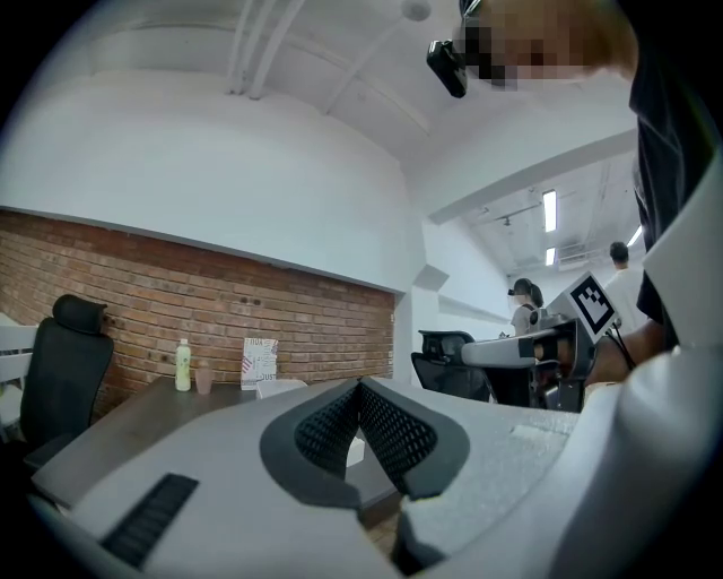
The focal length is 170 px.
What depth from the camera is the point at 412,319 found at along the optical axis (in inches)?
53.02

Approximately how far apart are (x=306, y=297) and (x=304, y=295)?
0.067ft

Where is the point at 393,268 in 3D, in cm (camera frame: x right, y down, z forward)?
(25.6, -18.3, 139.3)

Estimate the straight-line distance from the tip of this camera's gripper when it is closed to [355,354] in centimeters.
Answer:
116.5

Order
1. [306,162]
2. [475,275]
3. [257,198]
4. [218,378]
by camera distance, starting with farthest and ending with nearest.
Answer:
[475,275] → [306,162] → [257,198] → [218,378]

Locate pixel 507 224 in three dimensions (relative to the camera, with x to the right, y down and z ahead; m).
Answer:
(2.715, -1.241, 2.515)

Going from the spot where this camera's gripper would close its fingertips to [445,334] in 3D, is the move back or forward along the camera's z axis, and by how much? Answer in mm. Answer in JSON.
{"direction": "forward", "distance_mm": 713}

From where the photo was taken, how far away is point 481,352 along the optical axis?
0.154 metres

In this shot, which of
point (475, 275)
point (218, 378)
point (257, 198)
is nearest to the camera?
point (218, 378)

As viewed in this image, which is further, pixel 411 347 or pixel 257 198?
pixel 411 347

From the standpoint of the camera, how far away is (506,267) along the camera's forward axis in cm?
477.6

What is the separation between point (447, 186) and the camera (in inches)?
53.59

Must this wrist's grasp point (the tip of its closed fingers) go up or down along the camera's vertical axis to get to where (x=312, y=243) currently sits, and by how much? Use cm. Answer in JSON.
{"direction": "up", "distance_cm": 33.9}

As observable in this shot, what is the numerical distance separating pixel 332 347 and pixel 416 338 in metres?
0.678

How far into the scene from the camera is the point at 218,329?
28.60 inches

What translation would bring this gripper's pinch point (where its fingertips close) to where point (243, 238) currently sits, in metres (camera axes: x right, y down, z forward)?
(-0.625, -0.326, 0.649)

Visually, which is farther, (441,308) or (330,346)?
(441,308)

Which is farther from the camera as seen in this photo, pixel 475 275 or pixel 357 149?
pixel 475 275

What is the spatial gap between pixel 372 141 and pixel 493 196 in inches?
57.63

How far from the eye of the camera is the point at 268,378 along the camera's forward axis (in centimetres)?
75.7

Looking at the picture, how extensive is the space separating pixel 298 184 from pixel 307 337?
100.5 centimetres

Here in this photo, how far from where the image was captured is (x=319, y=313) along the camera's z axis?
43.01 inches

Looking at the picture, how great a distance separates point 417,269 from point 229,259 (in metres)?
1.330

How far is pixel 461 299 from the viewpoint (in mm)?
2098

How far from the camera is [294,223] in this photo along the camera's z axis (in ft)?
3.089

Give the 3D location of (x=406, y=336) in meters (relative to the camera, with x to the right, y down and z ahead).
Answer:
(0.358, 0.379, 1.360)

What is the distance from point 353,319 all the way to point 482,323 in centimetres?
305.0
